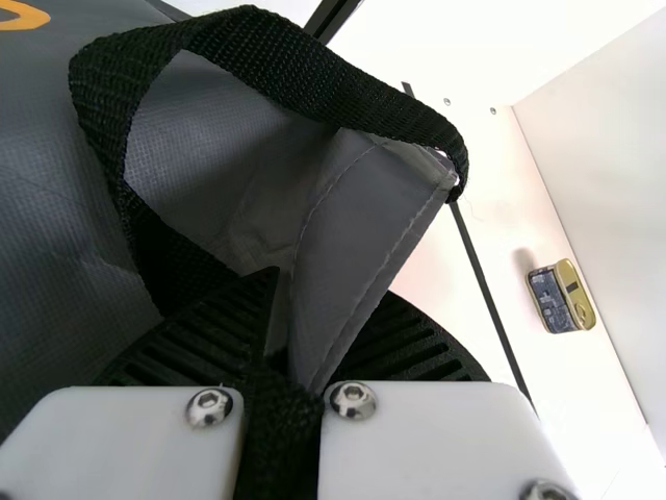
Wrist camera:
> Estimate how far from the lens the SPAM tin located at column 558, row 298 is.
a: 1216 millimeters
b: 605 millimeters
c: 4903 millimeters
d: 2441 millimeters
b
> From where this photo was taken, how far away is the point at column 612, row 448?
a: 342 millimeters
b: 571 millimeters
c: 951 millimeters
b
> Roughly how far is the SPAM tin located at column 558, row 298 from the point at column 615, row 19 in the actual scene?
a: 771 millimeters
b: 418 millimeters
b
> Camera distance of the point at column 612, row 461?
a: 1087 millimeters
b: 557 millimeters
b
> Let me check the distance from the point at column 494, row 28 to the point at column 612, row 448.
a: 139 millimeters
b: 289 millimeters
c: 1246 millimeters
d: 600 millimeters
d
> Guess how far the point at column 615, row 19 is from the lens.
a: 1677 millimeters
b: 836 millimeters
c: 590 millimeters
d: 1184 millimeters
c
